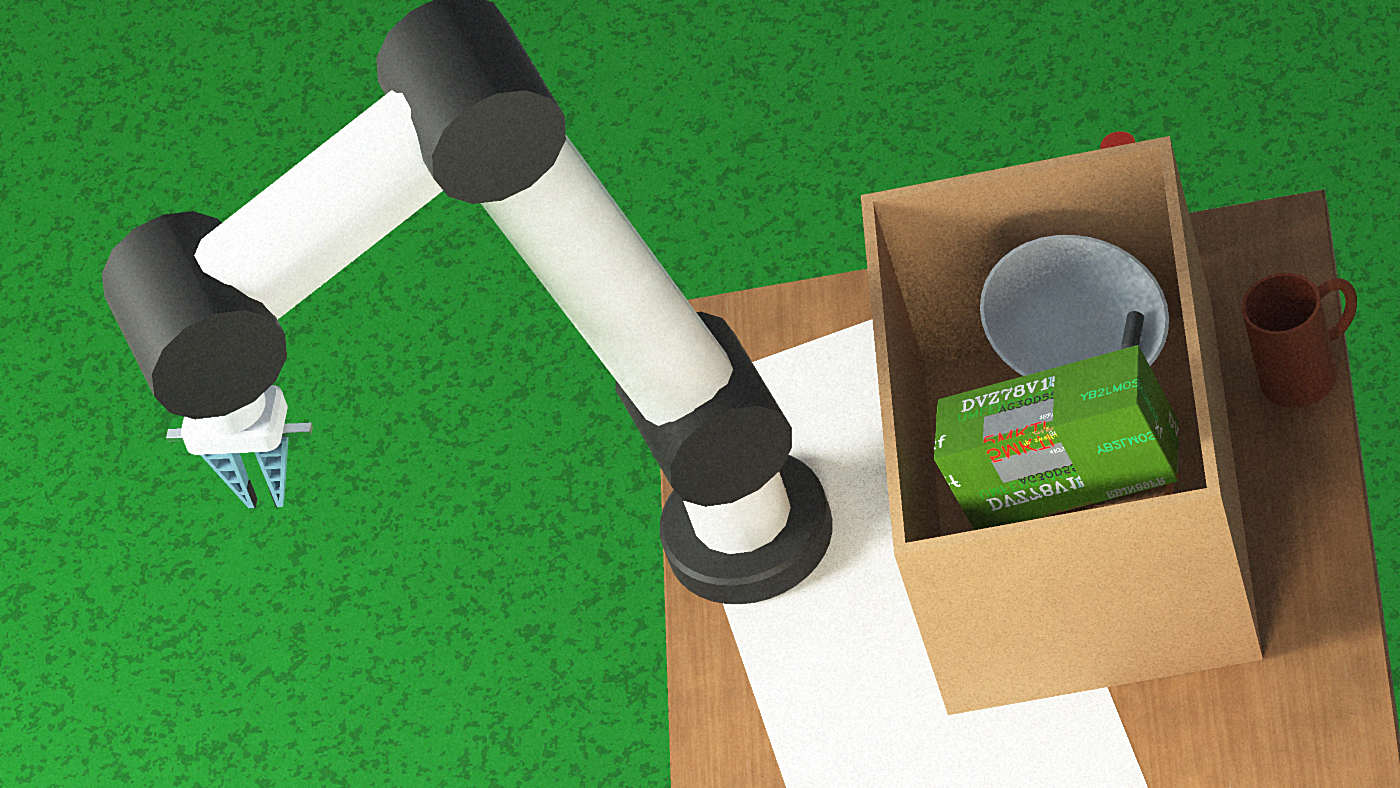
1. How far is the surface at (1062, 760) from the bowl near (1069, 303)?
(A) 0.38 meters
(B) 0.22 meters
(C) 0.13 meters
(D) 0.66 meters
(A) 0.38 meters
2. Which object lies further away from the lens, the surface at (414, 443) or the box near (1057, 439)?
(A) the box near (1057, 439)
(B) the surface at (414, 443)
(B) the surface at (414, 443)
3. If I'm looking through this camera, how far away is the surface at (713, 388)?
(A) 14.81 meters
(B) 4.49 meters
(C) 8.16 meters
(B) 4.49 meters
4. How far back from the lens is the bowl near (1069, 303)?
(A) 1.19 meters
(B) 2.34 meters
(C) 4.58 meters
(C) 4.58 meters
